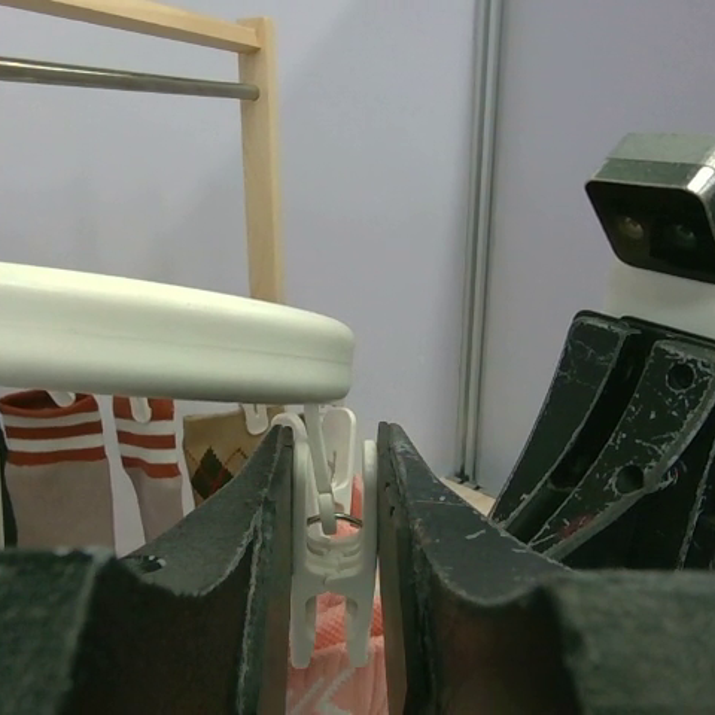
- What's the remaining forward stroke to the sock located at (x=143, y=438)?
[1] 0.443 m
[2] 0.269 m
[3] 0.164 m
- 3
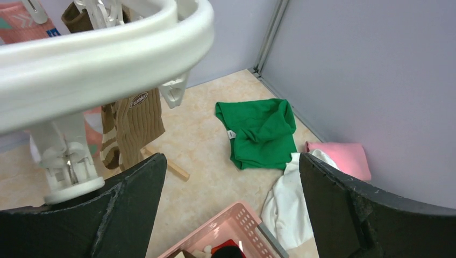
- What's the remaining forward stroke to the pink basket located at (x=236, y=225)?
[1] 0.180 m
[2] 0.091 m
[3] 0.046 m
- 2
